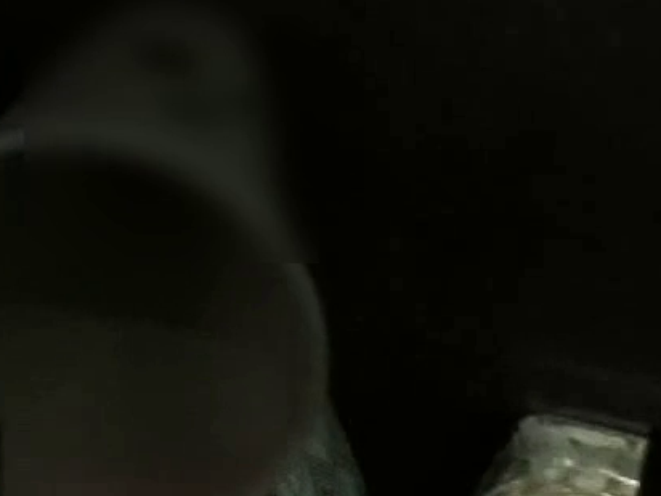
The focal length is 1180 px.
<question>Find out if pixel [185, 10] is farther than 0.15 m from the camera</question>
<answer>Yes.</answer>
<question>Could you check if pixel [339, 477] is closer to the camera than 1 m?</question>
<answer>Yes.</answer>
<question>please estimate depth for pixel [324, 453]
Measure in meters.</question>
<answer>0.389 m, roughly.</answer>
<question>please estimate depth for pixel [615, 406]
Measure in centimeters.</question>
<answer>Somewhere near 44.0 cm.</answer>
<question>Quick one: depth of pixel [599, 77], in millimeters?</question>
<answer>Maybe 388 mm.</answer>
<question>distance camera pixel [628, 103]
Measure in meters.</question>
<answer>The depth is 0.392 m.</answer>
